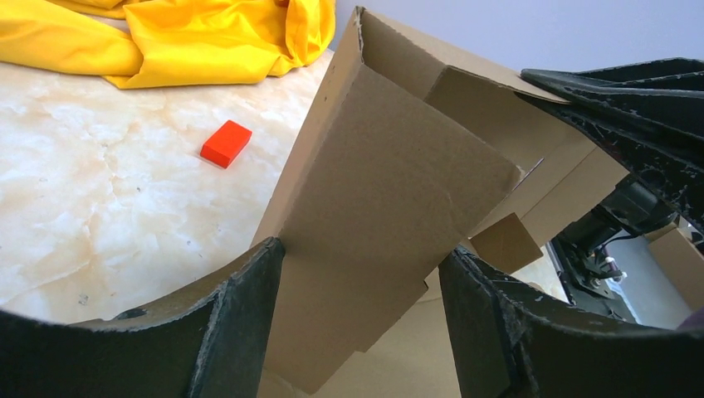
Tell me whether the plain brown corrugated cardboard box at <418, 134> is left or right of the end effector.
To bring the tool in line with the plain brown corrugated cardboard box at <418, 134>, nudge it right.
